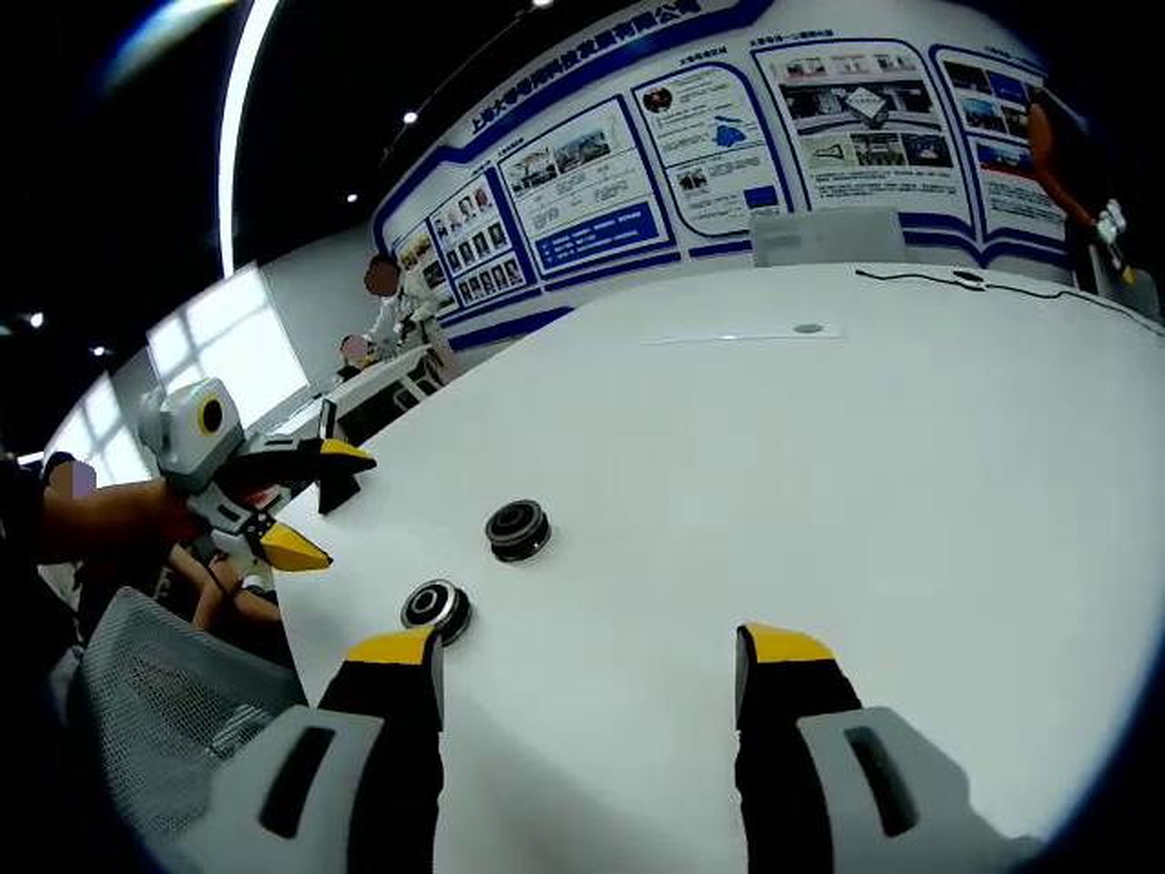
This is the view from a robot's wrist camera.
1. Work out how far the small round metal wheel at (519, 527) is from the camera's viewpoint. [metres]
Roughly 0.241 m.
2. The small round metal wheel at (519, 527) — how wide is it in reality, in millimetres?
Roughly 39 mm.
